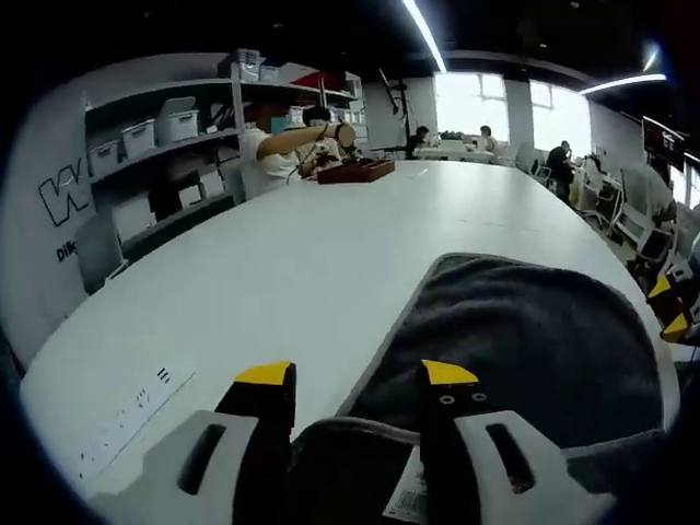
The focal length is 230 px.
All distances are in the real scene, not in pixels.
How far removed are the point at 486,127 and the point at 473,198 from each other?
4656 millimetres

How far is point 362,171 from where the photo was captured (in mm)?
894

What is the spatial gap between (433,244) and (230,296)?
1.051 ft

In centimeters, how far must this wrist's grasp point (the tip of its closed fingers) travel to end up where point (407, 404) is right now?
6.5

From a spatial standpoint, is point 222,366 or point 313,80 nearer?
point 222,366

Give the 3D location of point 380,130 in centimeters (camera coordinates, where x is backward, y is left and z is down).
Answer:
(-489.7, -63.6, -314.3)

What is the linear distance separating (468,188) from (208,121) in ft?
9.751

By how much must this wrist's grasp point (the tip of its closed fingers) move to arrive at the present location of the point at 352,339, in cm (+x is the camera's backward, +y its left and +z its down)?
(-8.5, -0.2, 2.3)

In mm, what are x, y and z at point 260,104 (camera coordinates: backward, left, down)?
(-2548, 1324, -2246)

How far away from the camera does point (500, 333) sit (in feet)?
0.576

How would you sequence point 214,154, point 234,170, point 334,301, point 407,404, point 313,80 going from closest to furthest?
1. point 407,404
2. point 334,301
3. point 234,170
4. point 214,154
5. point 313,80

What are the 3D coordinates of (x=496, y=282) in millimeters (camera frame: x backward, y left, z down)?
(-235, -168, 25)

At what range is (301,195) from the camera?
82.9 cm

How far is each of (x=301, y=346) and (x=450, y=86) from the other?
624.9 cm

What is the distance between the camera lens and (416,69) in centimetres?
395.5

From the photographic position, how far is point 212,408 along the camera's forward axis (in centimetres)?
14.3

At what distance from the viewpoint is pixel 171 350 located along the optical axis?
20.2 centimetres

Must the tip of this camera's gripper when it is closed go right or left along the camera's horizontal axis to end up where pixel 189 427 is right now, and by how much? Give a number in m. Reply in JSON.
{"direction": "left", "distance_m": 0.050}

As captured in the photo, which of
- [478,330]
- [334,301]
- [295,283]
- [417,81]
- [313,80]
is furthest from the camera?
[417,81]

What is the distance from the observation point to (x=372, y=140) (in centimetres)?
508.2

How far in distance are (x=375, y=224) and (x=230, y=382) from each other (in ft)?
1.236

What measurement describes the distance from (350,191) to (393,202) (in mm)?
233

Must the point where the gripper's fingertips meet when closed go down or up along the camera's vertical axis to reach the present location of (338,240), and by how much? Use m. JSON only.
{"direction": "up", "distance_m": 0.090}

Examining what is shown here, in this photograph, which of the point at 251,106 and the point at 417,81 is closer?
the point at 251,106

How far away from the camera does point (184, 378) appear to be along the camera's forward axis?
0.551ft

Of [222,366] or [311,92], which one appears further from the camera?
[311,92]

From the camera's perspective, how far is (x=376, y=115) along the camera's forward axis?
4.758 meters
